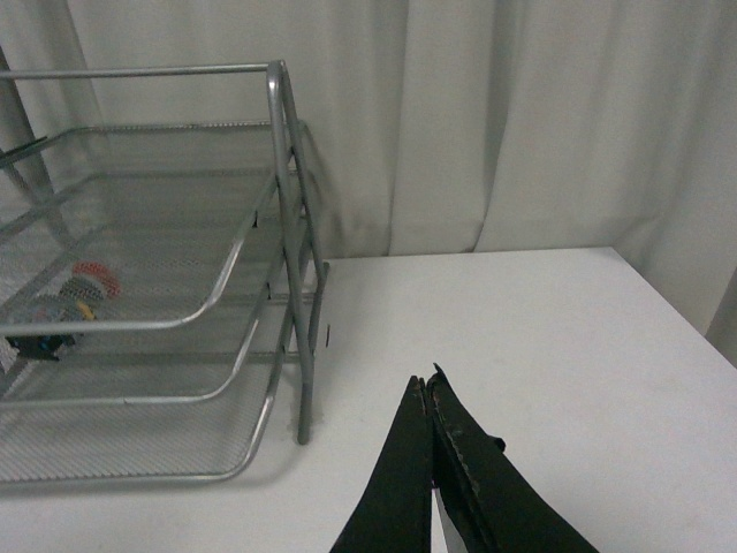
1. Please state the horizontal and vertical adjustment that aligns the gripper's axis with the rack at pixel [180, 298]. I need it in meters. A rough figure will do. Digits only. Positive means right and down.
[-0.12, 0.08]
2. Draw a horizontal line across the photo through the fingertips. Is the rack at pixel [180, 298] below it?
no
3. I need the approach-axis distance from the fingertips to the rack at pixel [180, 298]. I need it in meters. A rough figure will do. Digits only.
0.16
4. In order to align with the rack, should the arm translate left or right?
left
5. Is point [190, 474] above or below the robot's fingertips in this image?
below
